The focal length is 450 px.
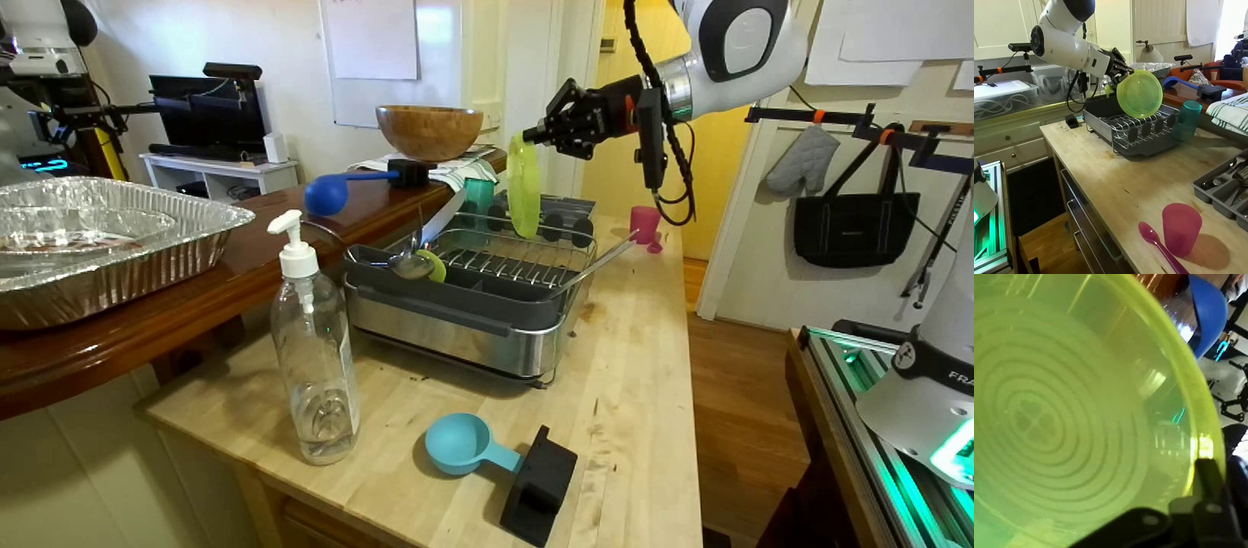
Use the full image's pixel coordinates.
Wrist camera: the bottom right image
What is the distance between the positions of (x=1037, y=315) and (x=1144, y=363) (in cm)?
4.8

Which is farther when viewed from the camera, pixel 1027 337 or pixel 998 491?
pixel 998 491

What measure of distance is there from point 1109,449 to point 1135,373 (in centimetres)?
4.1

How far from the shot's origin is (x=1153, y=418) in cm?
18.1

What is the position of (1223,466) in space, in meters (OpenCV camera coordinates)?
(0.040, 0.020, 0.157)

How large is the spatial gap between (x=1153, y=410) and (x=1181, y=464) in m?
0.025

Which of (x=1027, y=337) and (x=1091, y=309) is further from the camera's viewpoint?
(x=1027, y=337)

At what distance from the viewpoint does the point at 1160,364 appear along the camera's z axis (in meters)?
0.167

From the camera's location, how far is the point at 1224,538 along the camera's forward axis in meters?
0.102

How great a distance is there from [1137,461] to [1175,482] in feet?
0.064

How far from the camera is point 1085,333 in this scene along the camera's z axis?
179mm

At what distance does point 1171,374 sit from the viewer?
166 mm

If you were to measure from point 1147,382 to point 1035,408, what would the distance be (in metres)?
0.059

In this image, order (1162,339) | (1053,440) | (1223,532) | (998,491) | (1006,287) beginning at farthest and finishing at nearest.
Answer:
(998,491), (1053,440), (1006,287), (1162,339), (1223,532)

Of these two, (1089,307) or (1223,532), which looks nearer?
(1223,532)

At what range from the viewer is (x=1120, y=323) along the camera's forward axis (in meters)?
0.168

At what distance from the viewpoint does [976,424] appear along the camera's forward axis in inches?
8.79

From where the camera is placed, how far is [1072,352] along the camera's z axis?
0.187 metres

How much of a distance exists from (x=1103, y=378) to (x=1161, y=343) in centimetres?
3.4

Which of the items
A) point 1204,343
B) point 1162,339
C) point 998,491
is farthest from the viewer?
point 1204,343

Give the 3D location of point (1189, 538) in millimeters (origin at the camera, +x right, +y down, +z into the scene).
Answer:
(21, 35, 119)

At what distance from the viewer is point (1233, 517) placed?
12.0cm

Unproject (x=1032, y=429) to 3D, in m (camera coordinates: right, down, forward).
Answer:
(-0.037, 0.009, 0.213)
